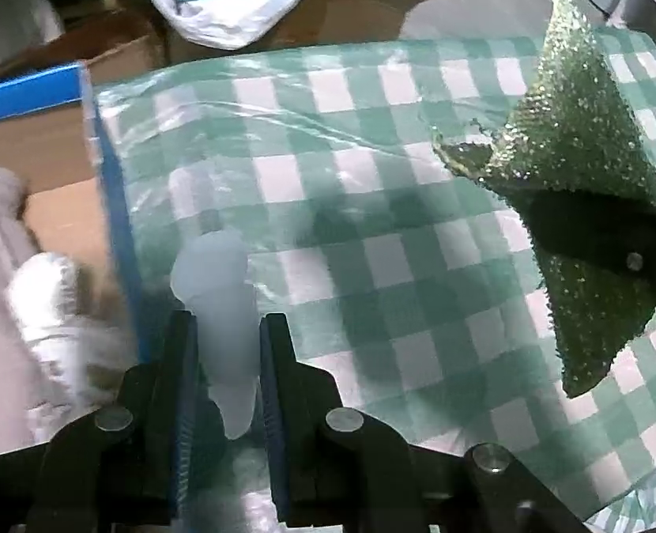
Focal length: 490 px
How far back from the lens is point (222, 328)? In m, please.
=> Approximately 0.128 metres.
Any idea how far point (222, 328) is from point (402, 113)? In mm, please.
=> Approximately 290 millimetres.
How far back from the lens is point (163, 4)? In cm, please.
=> About 42.7 centimetres.
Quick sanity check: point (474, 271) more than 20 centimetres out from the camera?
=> Yes.
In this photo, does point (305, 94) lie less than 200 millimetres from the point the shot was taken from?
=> No.
